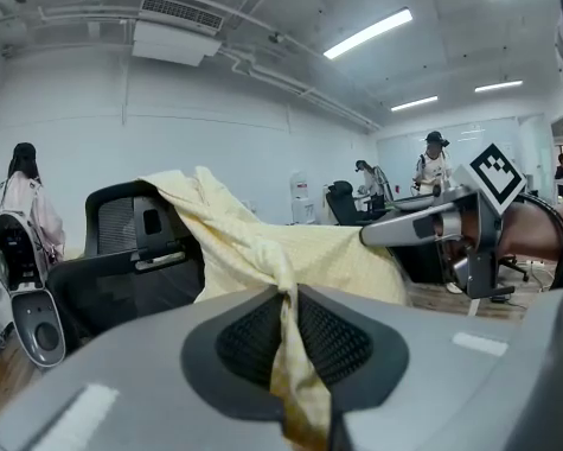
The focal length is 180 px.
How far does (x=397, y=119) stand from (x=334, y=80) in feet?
9.126

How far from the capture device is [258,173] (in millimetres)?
2723

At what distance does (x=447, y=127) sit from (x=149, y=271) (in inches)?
250.53

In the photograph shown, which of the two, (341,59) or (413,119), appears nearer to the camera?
(341,59)

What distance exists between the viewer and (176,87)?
1710 mm

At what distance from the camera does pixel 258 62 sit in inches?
78.17

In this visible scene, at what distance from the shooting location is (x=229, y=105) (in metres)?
2.234

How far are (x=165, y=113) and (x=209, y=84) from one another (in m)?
0.795

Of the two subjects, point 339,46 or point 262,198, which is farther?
point 262,198

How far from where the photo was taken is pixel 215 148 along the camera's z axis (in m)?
2.222

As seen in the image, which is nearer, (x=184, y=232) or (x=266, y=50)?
(x=184, y=232)

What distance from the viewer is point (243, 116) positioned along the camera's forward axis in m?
2.414

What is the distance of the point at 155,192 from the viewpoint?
31.2 cm

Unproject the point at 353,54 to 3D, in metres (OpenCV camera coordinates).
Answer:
(1.467, -3.397, 2.420)

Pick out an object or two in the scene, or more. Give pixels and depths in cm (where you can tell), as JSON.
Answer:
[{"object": "cloth", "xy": [286, 309]}, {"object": "chair", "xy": [134, 239], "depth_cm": 28.0}]

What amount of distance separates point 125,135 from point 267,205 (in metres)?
2.191

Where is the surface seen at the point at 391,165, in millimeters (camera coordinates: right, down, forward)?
(3512, -1806, 4860)

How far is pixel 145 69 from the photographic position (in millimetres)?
1392
